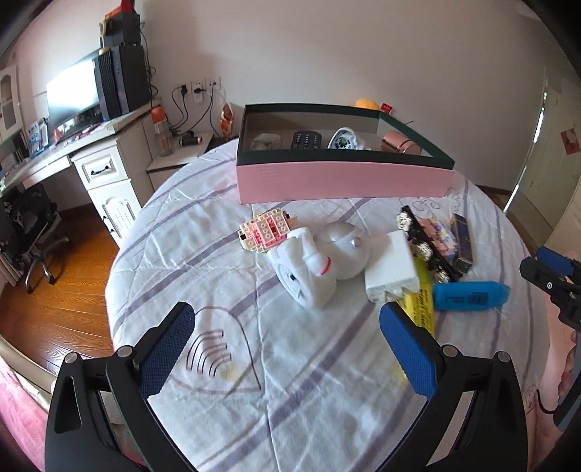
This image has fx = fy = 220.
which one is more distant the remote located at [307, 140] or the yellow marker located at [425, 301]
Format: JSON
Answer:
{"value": "remote"}
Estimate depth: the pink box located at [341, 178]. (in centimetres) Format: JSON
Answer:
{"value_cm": 22.6}
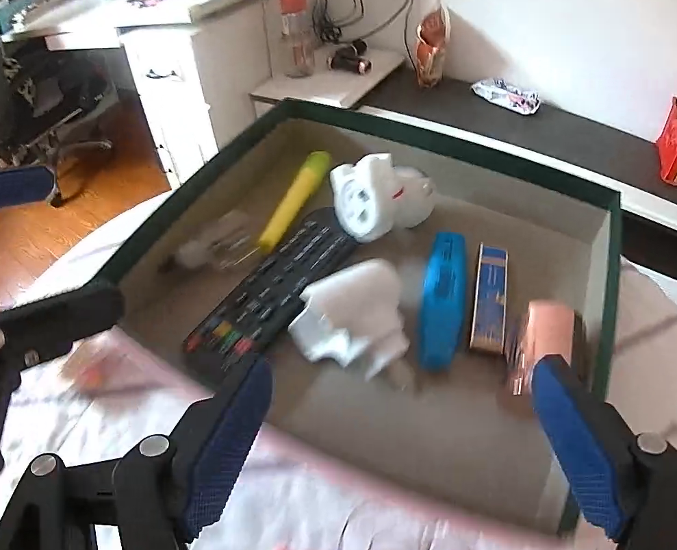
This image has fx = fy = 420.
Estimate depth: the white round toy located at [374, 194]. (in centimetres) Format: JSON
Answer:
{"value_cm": 25.2}
